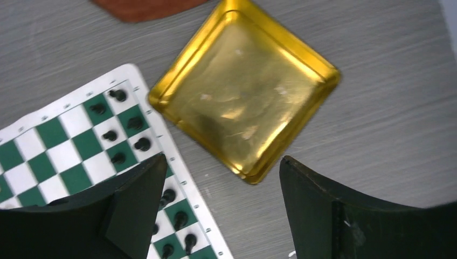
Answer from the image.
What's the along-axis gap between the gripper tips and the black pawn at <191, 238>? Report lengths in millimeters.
13 millimeters.
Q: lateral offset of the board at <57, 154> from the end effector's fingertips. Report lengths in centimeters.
Left 23.6 centimeters.
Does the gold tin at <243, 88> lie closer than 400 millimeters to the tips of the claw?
Yes.
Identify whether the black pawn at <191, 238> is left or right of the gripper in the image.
Left.
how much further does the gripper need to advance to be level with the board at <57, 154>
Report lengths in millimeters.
106 millimeters.
